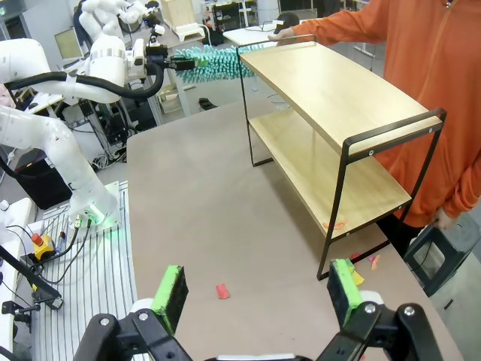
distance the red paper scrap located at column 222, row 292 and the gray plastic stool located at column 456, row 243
approx. 44.7 in
